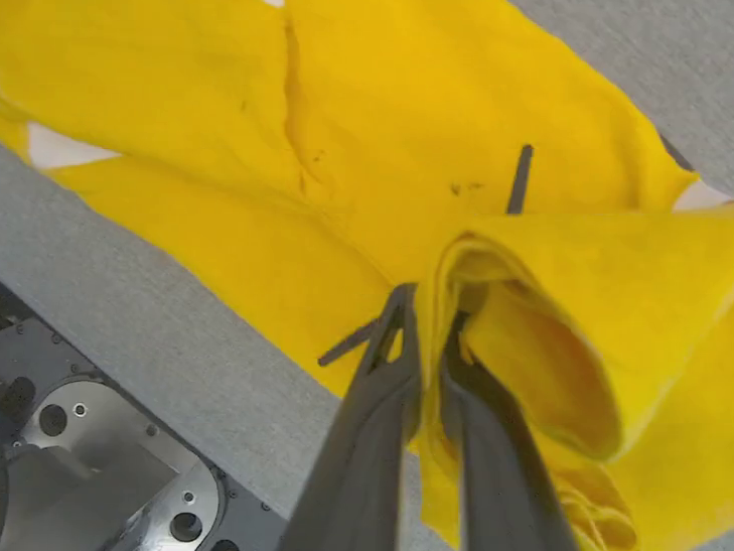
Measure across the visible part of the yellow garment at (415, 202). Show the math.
Actual span ~ 14.1 cm
Edge pixels: (286, 353), (556, 39)
Span in the image = sqrt((556 - 286)**2 + (353 - 39)**2) = 414 px
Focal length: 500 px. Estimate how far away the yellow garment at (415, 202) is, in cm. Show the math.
Depth = focal length * actual span / span in the image = 500 * 14.1 / 414 = 17.0 cm
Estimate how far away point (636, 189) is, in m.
0.16
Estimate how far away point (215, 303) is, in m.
0.19
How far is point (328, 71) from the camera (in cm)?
16.2
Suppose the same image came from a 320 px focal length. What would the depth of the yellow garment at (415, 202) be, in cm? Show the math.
Depth = focal length * actual span / span in the image = 320 * 14.1 / 414 = 10.9 cm
